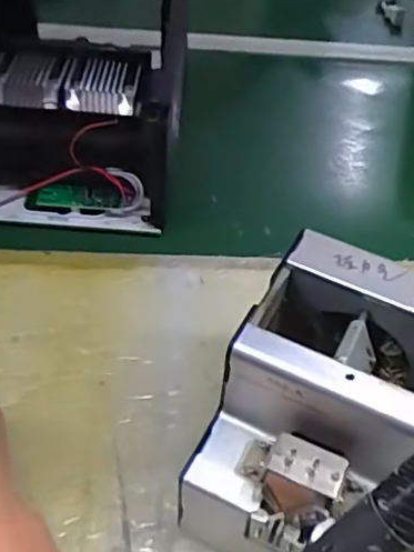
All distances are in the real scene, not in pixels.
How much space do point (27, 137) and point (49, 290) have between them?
0.173 m

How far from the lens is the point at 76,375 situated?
512 mm

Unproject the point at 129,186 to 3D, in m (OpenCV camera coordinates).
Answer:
(-0.075, -0.086, 0.630)

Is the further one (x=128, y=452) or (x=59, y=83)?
(x=59, y=83)

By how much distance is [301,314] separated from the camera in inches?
17.64

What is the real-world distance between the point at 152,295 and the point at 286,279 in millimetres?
175

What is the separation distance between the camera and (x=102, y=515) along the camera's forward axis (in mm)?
443

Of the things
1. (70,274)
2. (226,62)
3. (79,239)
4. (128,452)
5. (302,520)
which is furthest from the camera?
(226,62)

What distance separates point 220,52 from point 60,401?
1.963 feet

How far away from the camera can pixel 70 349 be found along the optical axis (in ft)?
1.736

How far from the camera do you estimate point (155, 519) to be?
444 mm

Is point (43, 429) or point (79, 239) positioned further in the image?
point (79, 239)

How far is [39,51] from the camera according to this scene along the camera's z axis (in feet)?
2.110

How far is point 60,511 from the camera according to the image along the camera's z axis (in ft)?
1.453

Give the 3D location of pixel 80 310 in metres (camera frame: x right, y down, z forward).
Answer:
(-0.107, 0.029, 0.553)

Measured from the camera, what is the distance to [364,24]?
1049mm

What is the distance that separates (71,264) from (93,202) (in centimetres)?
7.9

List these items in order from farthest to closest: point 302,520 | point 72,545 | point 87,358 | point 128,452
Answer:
point 87,358 → point 128,452 → point 72,545 → point 302,520

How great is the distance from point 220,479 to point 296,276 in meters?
0.139

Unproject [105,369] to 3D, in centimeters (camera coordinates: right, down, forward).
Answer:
(-8.0, 7.4, 51.9)

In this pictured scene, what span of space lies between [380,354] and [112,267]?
26.3 cm

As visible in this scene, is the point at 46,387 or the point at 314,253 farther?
the point at 46,387

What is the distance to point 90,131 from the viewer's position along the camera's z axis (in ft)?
2.000
